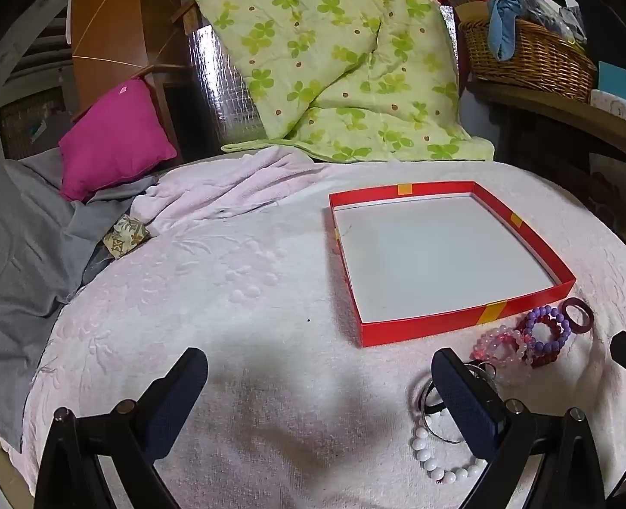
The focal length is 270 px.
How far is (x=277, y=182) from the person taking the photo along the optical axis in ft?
1.802

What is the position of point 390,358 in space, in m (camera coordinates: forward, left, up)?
(0.204, -0.066, -0.087)

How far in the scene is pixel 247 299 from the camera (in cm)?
29.0

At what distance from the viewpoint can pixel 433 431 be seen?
0.477ft

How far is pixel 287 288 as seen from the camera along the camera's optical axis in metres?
0.299

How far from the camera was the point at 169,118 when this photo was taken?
2.388 feet

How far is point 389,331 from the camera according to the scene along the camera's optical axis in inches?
7.89

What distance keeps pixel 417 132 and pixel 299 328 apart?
28.93 inches

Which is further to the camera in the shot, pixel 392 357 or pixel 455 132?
pixel 455 132

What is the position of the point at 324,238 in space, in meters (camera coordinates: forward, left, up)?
(0.367, -0.016, 0.022)

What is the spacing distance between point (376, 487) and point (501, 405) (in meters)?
0.127

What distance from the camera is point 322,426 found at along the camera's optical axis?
16.6 cm

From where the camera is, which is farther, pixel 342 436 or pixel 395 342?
pixel 395 342

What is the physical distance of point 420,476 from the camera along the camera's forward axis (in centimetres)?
12.1

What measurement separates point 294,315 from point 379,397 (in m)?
0.121

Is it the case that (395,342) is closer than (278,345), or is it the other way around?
(395,342)

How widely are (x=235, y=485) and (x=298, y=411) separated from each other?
0.080 meters
